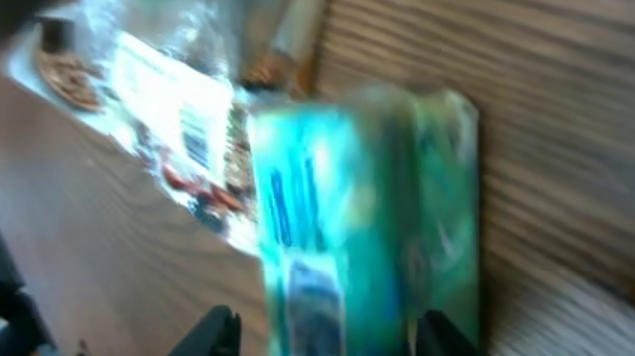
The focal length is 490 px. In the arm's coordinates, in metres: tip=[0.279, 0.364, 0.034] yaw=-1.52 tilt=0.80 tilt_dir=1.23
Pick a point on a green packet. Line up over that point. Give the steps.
Green packet: at (364, 162)
Going straight down, the gripper lands at: (340, 332)
Offset right in the picture ≈ 0.004 m
Offset up in the picture ≈ 0.035 m
Picture right, in the arm's axes = (cos(yaw), sin(yaw)) = (cos(-1.52), sin(-1.52)) = (0.051, -0.999)
Picture up, in the arm's axes = (-sin(yaw), cos(yaw)) = (0.999, 0.051)
Move = offset right · picture right + offset up · picture up = 0.004 · (0.051, -0.999) + 0.035 · (0.999, 0.051) = (0.035, -0.002) m
New position = tip + move = (0.279, 0.364) + (0.035, -0.002) = (0.314, 0.362) m
Distance to move = √(0.035² + (-0.002)²) = 0.035 m
Lined up before the move (within 0.02 m)? 0.035 ≥ 0.02, so no
